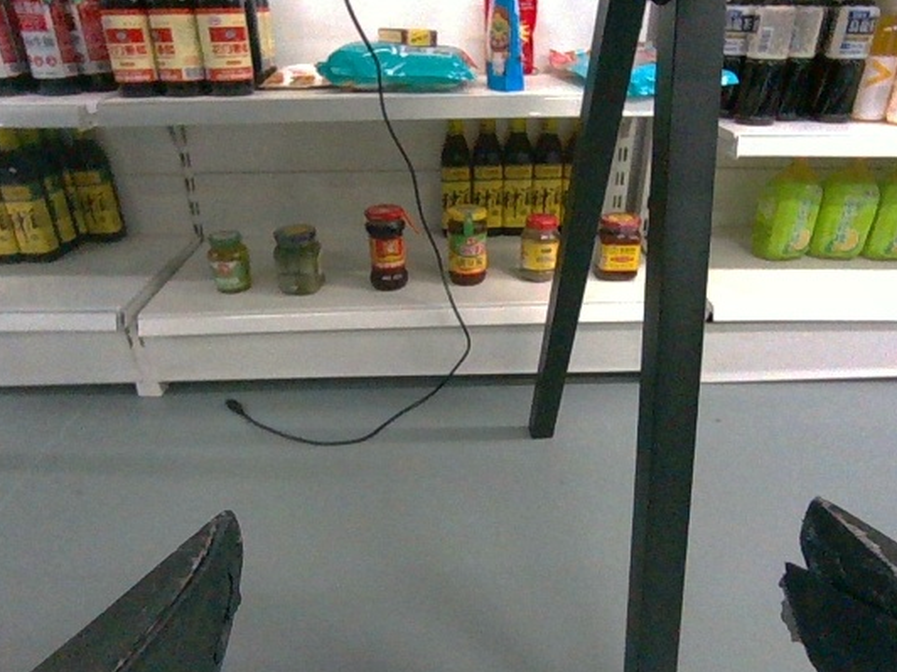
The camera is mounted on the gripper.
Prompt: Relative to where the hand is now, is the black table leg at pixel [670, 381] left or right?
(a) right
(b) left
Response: a

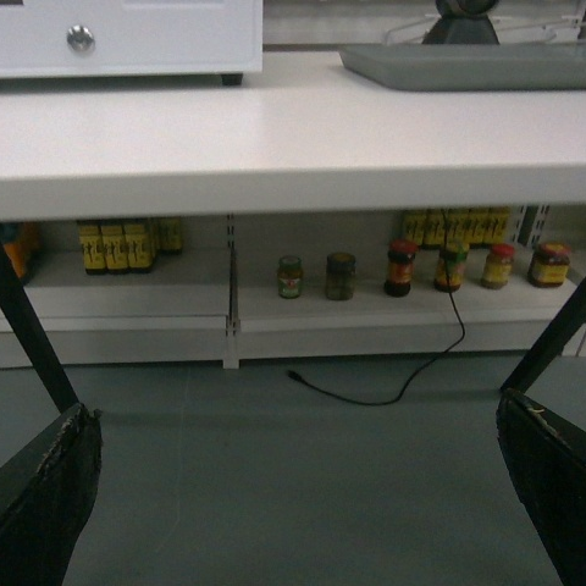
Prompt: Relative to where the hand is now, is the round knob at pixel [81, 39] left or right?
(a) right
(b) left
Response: b

